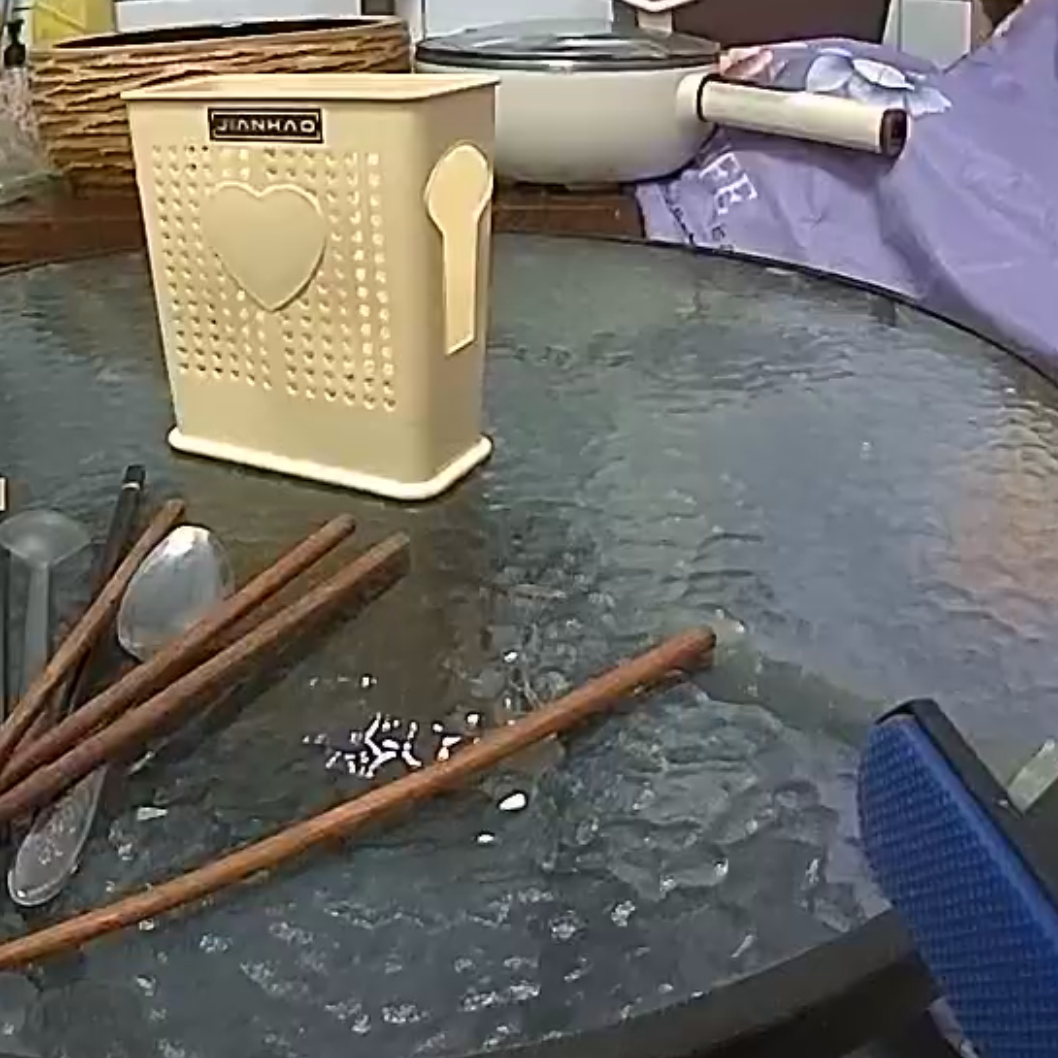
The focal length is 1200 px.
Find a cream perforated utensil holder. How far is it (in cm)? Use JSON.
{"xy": [311, 212], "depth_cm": 44.0}
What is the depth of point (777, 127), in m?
0.929
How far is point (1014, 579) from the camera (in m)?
0.372
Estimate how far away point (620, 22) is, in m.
1.091
